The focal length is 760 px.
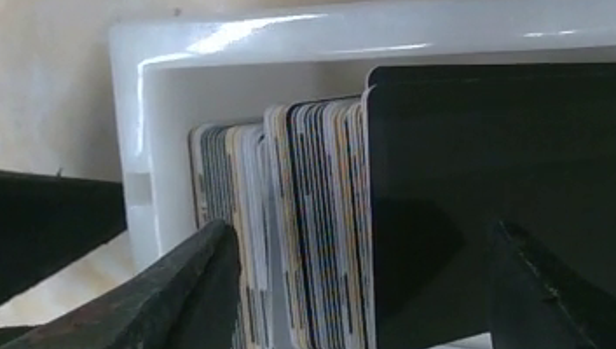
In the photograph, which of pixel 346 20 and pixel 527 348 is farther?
pixel 346 20

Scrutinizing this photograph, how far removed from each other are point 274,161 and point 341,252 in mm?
23

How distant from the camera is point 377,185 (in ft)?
0.460

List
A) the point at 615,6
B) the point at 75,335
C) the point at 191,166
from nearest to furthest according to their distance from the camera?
the point at 75,335 < the point at 615,6 < the point at 191,166

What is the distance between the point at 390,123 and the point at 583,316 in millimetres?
56

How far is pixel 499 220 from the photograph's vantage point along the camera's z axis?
142 mm

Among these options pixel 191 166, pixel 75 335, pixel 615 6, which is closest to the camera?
pixel 75 335

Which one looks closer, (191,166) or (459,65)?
(459,65)

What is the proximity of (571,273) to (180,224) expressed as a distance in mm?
87

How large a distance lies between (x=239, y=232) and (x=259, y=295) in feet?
0.046

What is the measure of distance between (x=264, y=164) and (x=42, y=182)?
109mm

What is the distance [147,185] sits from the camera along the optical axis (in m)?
0.165

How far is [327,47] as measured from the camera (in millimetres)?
140

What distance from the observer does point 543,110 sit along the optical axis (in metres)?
0.138

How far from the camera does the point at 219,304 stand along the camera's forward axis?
0.134 meters

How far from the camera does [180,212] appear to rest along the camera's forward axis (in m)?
0.166

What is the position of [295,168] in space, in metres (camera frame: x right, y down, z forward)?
(-0.002, -0.001, 0.152)

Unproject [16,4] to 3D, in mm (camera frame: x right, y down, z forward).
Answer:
(-101, -60, 272)

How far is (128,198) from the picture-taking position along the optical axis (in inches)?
6.59

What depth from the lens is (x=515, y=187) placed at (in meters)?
0.142

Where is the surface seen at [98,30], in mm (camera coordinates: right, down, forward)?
(-70, -49, 259)

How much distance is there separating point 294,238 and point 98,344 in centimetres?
7.2

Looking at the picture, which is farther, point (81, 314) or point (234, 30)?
point (234, 30)
